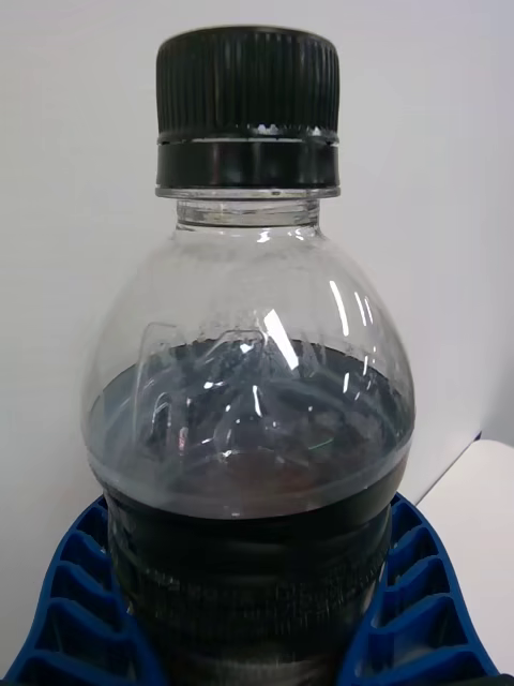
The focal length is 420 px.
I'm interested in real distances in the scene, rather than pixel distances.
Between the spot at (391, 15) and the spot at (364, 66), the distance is 1.5 inches.
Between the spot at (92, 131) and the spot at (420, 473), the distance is 20.6 inches.
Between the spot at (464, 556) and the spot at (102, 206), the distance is 22.0 inches.
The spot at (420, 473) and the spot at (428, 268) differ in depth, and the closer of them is the spot at (428, 268).
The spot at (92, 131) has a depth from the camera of 6.0 inches.
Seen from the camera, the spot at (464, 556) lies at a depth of 19.9 inches.
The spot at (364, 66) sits 9.6 inches from the camera.
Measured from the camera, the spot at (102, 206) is 6.4 inches away.
